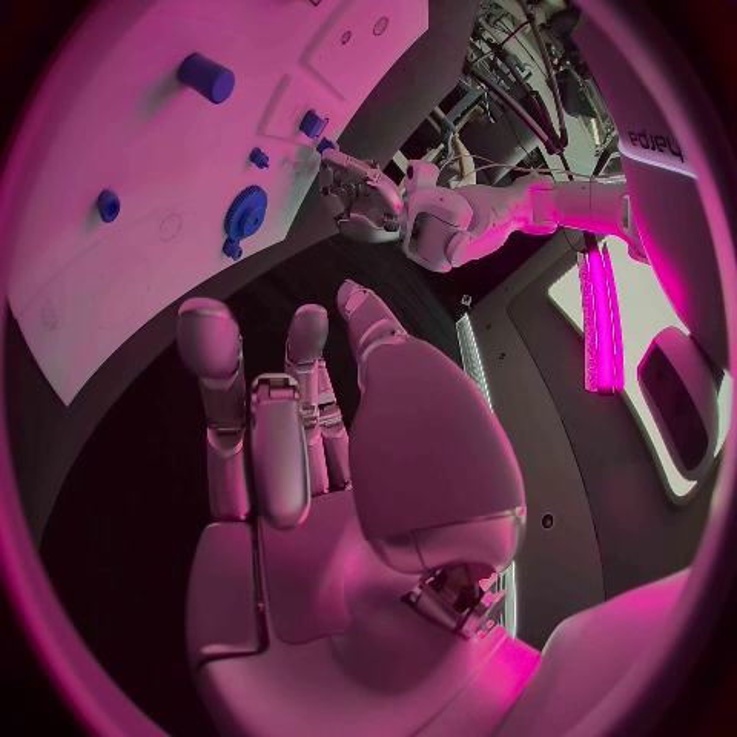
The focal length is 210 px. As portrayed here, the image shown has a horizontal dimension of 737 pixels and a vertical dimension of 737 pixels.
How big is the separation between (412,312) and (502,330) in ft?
3.410

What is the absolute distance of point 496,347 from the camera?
73.59 inches

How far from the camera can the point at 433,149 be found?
3.646ft

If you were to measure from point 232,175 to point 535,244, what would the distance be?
3.272 metres

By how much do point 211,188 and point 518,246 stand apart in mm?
3135

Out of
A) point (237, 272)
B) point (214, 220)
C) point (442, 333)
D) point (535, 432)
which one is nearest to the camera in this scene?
point (214, 220)

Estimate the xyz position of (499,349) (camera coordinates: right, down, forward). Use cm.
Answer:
(139.1, -15.5, 182.4)

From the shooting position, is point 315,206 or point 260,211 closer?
point 260,211

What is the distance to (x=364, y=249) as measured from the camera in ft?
5.680

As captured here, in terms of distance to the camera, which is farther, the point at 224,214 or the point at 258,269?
the point at 258,269

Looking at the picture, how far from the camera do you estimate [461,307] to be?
2530 millimetres

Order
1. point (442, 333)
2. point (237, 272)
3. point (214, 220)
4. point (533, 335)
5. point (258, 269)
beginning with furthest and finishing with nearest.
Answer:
point (442, 333) > point (533, 335) > point (258, 269) > point (237, 272) > point (214, 220)

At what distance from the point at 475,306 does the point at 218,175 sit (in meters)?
2.941

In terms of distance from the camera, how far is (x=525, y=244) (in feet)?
6.669

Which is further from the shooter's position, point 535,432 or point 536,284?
point 536,284

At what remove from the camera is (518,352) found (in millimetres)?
1624

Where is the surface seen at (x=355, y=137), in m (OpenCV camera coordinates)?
(-0.014, -0.333, 0.282)

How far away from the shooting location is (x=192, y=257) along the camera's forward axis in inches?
6.60

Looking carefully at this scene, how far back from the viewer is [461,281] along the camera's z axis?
2.428 metres

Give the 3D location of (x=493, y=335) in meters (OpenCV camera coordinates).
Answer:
(1.435, -0.289, 1.989)

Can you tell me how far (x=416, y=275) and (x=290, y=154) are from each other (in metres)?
2.409

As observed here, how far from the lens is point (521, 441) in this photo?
4.028 feet

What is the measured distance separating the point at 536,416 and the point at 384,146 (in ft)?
5.476
